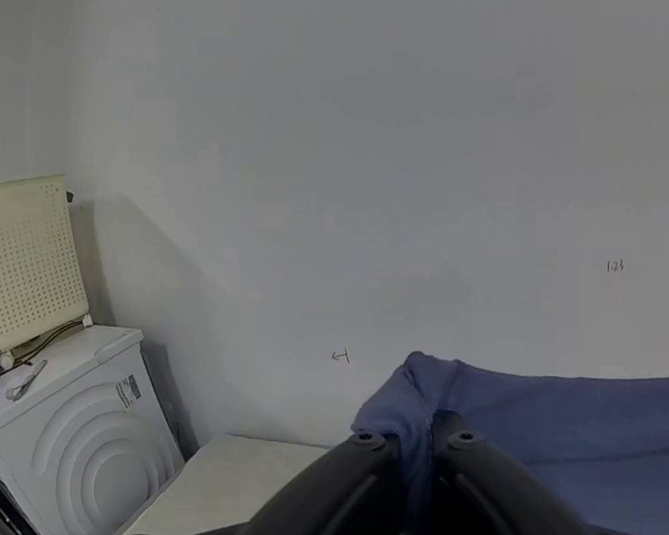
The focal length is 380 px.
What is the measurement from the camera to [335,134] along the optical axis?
792mm

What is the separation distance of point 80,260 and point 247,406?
863mm

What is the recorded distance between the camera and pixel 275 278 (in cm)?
93.9

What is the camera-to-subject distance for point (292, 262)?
0.909 meters

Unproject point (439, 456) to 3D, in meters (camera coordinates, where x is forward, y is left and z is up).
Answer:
(0.083, -0.024, -0.047)

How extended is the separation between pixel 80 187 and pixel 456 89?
129.1 centimetres

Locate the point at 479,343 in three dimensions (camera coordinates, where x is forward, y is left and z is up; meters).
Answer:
(0.782, -0.314, -0.171)

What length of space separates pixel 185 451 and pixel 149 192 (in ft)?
3.122

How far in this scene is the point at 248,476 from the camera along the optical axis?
853 millimetres

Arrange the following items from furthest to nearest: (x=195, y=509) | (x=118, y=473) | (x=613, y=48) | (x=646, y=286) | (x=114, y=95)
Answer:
(x=114, y=95) → (x=118, y=473) → (x=195, y=509) → (x=646, y=286) → (x=613, y=48)

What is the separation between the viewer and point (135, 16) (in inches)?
37.03

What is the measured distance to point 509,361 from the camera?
76.4 cm

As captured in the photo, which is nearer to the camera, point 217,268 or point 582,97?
point 582,97

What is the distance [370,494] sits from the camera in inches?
2.97

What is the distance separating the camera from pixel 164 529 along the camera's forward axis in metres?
0.676

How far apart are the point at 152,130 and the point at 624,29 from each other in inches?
48.01

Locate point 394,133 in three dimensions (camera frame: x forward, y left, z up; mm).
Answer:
(744, -118, 278)

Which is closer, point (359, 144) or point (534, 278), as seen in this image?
point (534, 278)

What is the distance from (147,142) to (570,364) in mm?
1263

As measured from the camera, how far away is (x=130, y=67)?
3.224ft

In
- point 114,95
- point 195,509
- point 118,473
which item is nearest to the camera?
point 195,509

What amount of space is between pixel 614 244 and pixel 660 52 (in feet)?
1.429
